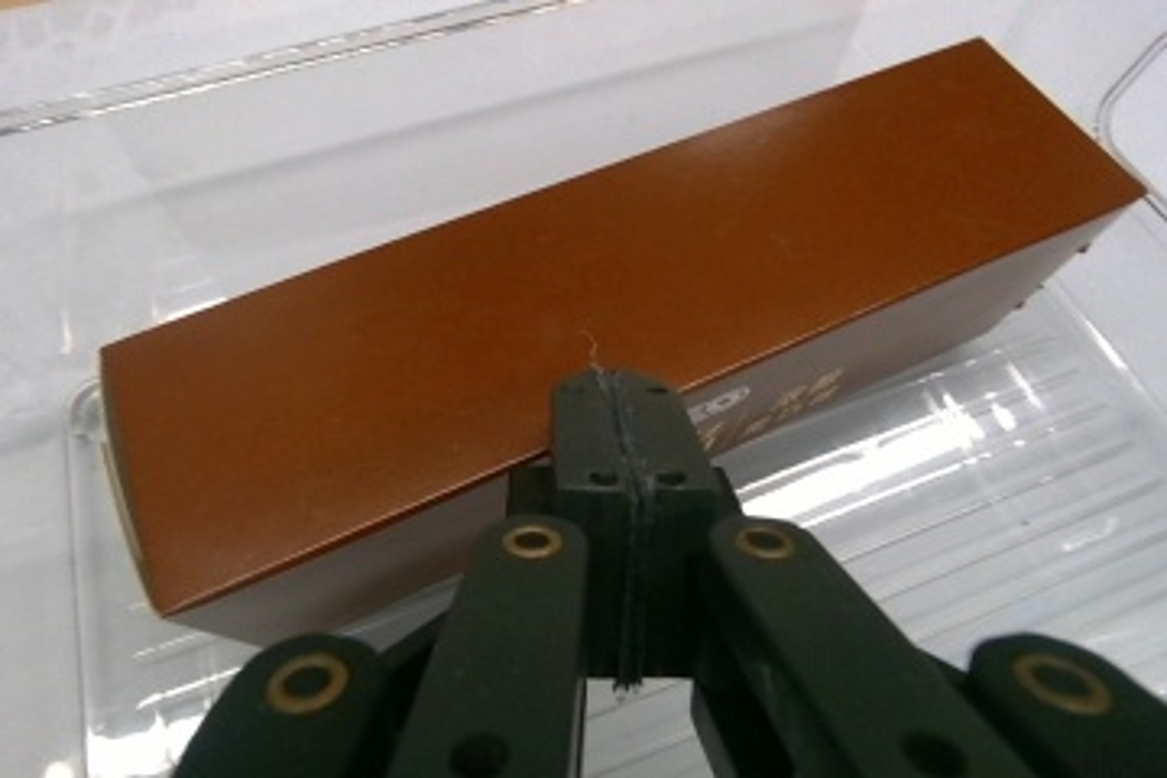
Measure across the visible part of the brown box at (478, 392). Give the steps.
Actual span ~ 17.7 cm
Opposite edges: (121, 521), (1112, 165)
Apparent span = sqrt((1112 - 121)**2 + (521 - 165)**2) = 1053 px
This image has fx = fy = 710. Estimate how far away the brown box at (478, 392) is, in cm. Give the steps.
Distance = focal length * actual span / apparent span = 710 * 17.7 / 1053 = 11.9 cm
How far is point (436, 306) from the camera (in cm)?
11.3
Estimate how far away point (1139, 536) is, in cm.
16.0
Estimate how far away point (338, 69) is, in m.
0.229
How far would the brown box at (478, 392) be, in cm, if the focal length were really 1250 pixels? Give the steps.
Distance = focal length * actual span / apparent span = 1250 * 17.7 / 1053 = 21.0 cm
